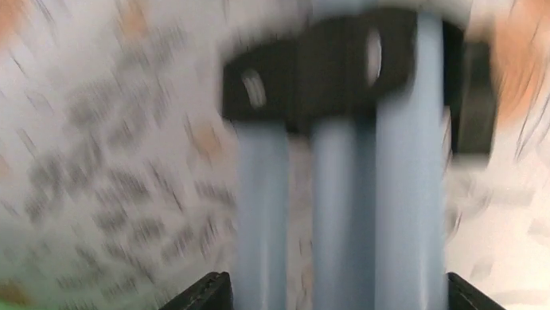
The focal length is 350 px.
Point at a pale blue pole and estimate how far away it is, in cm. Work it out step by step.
Position in the image: (259, 279)
Opposite edges: (237, 241), (285, 241)
Span in the image = 285 - 237 = 48 px
Real span ≈ 1.3 cm
Depth = focal length * real span / span in the image = 350 * 1.3 / 48 = 9.5 cm
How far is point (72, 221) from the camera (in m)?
0.145
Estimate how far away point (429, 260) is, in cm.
7.7
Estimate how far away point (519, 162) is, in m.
0.116
